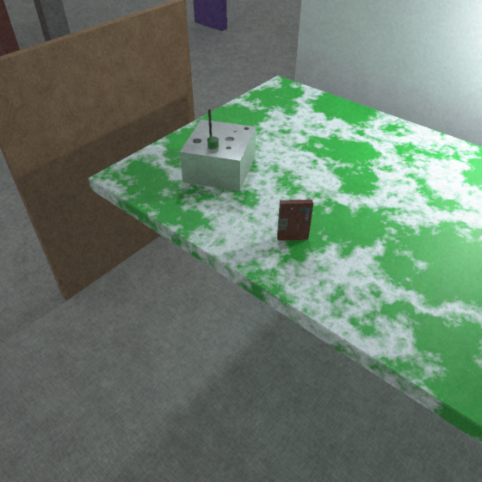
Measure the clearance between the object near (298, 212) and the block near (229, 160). approx. 0.135 meters
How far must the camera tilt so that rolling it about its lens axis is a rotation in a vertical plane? approx. 44°
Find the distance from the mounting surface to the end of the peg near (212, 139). approx. 0.014 meters
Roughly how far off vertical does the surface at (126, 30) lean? approx. 0°
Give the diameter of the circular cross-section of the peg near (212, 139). approx. 0.021 meters
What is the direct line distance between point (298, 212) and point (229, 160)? approx. 0.173 meters
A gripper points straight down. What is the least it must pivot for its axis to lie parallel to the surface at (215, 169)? approx. 0°
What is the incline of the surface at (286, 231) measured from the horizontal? approx. 90°
